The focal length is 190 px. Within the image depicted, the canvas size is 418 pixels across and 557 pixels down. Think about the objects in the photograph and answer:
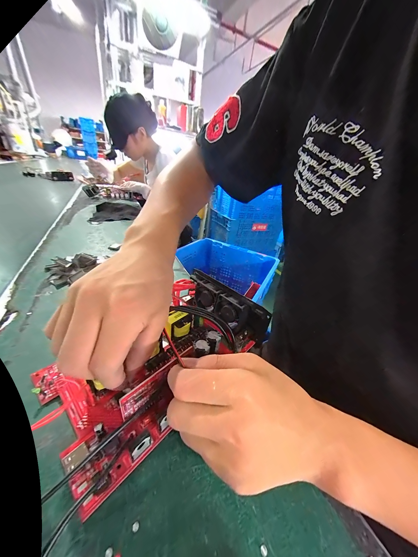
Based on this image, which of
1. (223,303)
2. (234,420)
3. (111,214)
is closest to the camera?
(234,420)

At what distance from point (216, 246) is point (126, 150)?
649 mm

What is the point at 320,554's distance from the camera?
0.118 m

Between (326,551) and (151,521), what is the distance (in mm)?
109

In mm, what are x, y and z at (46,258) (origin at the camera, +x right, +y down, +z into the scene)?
(-315, -39, 378)

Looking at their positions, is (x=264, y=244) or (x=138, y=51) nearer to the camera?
(x=138, y=51)

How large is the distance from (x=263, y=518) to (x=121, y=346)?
146mm

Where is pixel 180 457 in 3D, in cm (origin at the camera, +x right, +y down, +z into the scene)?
(-2.2, 13.7, 14.9)

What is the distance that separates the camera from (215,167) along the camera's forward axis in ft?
1.054

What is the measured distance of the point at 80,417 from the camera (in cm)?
16.0

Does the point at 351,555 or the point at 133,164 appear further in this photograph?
the point at 133,164

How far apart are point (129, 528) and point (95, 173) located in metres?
1.228

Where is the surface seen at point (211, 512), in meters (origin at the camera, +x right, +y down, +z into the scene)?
(0.002, 0.153, 0.127)

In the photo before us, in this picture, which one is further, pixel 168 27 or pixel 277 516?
pixel 168 27

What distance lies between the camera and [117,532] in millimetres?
115

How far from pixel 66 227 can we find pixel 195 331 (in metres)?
0.567

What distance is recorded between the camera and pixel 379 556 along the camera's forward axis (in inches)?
4.72

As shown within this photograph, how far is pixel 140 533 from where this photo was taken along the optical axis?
11.5 cm

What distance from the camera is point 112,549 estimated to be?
0.358 feet

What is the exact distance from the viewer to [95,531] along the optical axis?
11.4cm

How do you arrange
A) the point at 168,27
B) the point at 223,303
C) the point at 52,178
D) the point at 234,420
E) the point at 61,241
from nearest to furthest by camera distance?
1. the point at 234,420
2. the point at 223,303
3. the point at 61,241
4. the point at 168,27
5. the point at 52,178

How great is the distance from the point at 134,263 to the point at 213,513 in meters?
0.183

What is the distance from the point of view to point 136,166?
123.7 centimetres
